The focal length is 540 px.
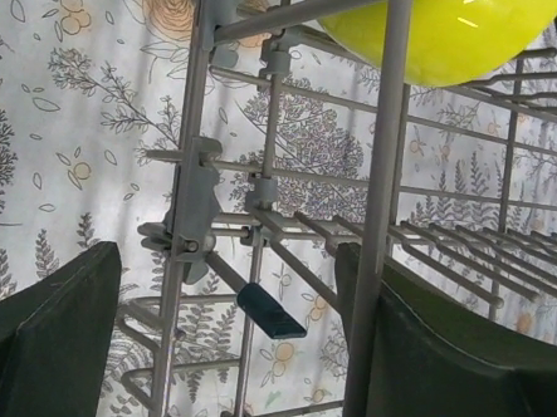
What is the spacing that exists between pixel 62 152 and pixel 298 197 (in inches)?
5.26

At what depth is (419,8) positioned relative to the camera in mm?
166

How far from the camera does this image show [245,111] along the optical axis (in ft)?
0.913

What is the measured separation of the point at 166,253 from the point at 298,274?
137 mm

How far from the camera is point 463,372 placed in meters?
0.070

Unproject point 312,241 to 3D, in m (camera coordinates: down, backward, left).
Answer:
(0.019, -0.317, -0.019)

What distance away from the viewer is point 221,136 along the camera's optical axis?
27.1cm

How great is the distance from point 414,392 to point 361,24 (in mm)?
130

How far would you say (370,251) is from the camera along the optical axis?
110 millimetres

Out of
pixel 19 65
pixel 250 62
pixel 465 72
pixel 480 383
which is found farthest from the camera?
pixel 250 62

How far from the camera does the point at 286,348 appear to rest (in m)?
0.314

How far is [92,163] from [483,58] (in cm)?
16.1

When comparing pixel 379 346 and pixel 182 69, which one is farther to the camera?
pixel 182 69

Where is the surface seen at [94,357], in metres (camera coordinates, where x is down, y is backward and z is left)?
(0.033, -0.119, 0.041)

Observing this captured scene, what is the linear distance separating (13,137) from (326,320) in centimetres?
20.5

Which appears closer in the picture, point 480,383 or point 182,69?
point 480,383

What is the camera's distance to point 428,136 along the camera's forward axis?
369 mm

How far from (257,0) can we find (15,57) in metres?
0.124

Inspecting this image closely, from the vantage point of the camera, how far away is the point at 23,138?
21.3 cm

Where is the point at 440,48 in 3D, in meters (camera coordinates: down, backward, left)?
(-0.052, -0.176, -0.052)

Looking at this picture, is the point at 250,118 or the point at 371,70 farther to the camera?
the point at 371,70

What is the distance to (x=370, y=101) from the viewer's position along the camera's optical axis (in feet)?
1.088

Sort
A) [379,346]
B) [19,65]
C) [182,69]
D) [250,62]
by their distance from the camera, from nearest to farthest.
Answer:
1. [379,346]
2. [19,65]
3. [182,69]
4. [250,62]
